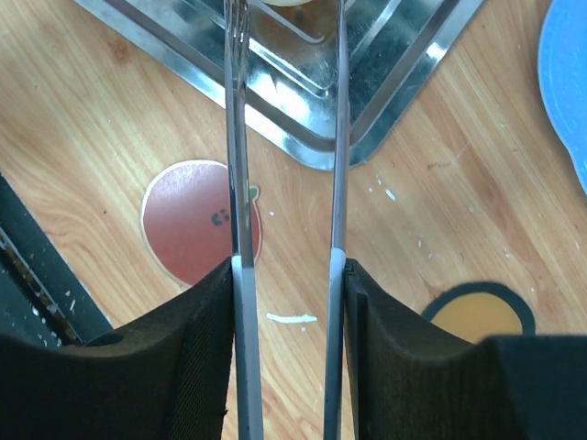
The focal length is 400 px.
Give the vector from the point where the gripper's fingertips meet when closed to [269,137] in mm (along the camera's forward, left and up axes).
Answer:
(98, 15, 70)

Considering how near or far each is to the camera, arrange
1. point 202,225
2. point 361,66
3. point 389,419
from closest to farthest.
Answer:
point 389,419 → point 361,66 → point 202,225

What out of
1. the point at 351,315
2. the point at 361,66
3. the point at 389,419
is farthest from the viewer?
the point at 361,66

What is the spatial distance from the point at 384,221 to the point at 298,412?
5.85 inches

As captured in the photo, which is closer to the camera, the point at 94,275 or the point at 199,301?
the point at 199,301

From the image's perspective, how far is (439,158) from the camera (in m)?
0.250

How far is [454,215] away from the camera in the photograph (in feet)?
0.834

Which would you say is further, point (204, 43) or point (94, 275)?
point (94, 275)

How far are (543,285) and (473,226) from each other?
0.062 metres

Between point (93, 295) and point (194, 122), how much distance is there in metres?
0.140

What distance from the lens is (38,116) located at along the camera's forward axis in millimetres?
266

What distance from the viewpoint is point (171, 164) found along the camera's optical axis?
26.3 centimetres

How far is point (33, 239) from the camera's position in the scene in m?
0.295

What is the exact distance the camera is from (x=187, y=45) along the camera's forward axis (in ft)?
0.828

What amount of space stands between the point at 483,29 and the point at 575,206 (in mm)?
128

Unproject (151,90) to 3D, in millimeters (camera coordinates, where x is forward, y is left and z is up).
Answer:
(258, 92, 84)

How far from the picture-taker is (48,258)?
0.969 feet

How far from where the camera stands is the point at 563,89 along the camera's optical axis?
0.227m

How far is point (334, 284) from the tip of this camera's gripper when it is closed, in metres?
0.021

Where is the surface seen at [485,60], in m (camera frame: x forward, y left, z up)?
(0.241, -0.121, 0.101)

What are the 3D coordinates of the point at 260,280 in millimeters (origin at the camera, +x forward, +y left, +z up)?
(269, 22, -41)

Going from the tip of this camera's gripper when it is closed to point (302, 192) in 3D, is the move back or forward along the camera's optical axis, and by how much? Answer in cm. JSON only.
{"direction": "forward", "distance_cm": 11.0}

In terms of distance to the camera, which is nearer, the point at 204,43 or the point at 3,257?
the point at 204,43

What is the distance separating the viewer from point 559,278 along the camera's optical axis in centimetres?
25.4

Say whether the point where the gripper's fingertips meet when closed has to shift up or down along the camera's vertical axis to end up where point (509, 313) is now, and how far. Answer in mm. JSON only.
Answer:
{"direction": "down", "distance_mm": 45}

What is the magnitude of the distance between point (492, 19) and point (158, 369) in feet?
0.890

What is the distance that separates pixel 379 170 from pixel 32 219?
25.0 centimetres
